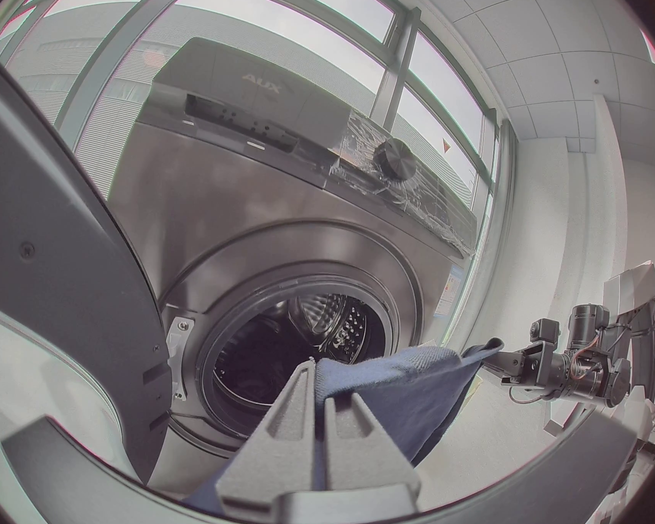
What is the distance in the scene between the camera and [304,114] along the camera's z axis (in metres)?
0.178

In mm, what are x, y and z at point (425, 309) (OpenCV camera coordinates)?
(186, 89, 353)

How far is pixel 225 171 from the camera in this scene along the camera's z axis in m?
0.166

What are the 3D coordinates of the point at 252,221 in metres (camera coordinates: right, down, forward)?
(-0.075, -0.041, 0.191)

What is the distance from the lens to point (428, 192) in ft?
0.932

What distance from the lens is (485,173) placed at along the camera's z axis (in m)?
1.677

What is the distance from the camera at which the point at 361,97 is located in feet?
3.314

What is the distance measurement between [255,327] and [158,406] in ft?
1.262

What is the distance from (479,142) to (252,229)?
2617 mm

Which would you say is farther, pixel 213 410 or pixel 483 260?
pixel 483 260

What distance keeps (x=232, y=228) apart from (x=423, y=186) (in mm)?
271

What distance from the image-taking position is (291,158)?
0.617ft

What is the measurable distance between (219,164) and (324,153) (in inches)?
4.28

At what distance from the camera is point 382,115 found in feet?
3.213

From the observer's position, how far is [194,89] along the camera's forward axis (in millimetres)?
123

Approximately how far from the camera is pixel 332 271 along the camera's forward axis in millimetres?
253

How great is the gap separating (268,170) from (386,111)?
1166mm

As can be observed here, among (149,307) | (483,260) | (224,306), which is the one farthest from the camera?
(483,260)

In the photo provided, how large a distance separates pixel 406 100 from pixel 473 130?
108.8 cm

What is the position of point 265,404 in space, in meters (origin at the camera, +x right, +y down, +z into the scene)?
(-0.121, 0.287, 0.337)

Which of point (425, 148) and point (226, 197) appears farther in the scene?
point (425, 148)

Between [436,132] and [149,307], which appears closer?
[149,307]

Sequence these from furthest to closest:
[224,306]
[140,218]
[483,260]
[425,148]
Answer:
1. [483,260]
2. [425,148]
3. [224,306]
4. [140,218]
